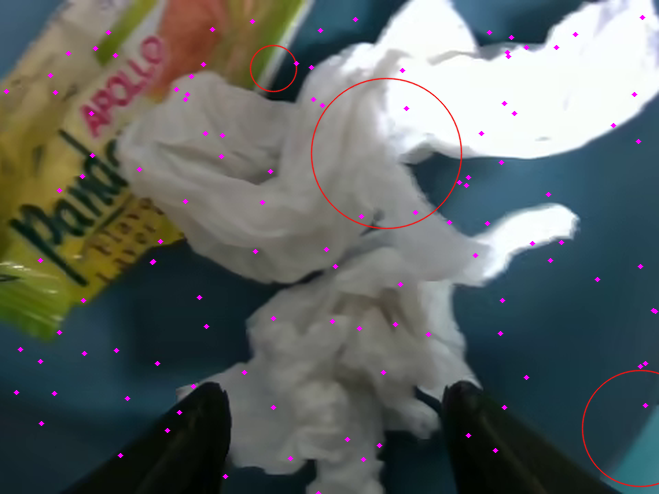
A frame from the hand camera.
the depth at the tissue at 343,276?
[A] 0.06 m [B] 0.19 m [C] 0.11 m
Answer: [C] 0.11 m
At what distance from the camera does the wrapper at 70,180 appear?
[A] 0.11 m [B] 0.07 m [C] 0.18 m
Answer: [A] 0.11 m
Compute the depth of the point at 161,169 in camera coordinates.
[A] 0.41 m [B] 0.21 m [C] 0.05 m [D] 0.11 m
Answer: [D] 0.11 m
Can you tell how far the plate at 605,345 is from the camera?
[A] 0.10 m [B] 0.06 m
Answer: [A] 0.10 m
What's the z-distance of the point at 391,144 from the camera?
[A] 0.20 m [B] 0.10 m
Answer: [B] 0.10 m
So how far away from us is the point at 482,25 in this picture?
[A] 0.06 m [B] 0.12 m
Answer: [B] 0.12 m
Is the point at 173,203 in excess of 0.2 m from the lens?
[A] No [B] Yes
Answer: [A] No
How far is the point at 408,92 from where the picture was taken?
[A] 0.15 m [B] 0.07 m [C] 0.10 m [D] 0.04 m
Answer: [C] 0.10 m
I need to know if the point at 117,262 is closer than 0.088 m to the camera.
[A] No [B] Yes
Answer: [A] No
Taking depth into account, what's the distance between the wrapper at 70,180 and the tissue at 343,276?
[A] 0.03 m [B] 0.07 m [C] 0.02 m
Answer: [B] 0.07 m
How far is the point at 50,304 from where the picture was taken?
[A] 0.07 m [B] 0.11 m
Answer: [B] 0.11 m
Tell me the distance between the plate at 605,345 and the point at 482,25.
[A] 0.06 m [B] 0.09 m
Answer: [B] 0.09 m
